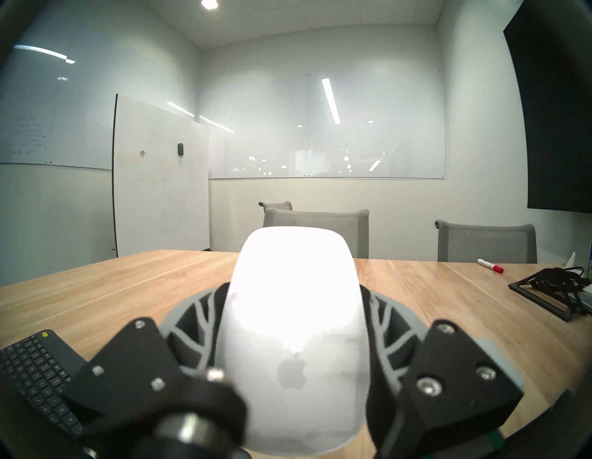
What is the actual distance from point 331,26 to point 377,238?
2541 millimetres

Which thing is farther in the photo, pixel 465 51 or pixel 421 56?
pixel 421 56

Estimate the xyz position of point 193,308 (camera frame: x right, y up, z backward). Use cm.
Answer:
(-4.1, -3.5, -8.9)

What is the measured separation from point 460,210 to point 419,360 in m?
2.35

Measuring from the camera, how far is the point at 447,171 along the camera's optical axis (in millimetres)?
2142

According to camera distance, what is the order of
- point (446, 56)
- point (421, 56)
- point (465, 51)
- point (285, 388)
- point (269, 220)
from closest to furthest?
1. point (285, 388)
2. point (269, 220)
3. point (465, 51)
4. point (446, 56)
5. point (421, 56)

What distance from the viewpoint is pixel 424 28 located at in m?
2.06

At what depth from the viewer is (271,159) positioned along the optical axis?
2676 mm

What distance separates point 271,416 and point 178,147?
102.62 inches

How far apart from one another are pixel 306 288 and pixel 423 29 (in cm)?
334.1

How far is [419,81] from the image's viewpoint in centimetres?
216.3

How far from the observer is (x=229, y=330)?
8.9cm

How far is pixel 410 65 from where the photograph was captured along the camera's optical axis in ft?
7.11

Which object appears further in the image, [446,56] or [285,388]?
[446,56]

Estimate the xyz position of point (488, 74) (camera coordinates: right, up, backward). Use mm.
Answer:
(1391, 1065, -1232)

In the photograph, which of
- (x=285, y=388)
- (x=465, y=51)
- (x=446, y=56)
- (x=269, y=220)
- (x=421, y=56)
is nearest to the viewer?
(x=285, y=388)

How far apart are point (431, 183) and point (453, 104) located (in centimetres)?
80.6

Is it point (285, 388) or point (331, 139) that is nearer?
point (285, 388)

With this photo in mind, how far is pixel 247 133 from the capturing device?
2.73m

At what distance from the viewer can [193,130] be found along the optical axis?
7.854 feet

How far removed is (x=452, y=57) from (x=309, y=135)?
1.66 m

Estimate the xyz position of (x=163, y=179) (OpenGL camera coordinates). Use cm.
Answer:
(-125.8, 43.4, -208.9)

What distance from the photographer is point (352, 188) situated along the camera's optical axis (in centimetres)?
244.8
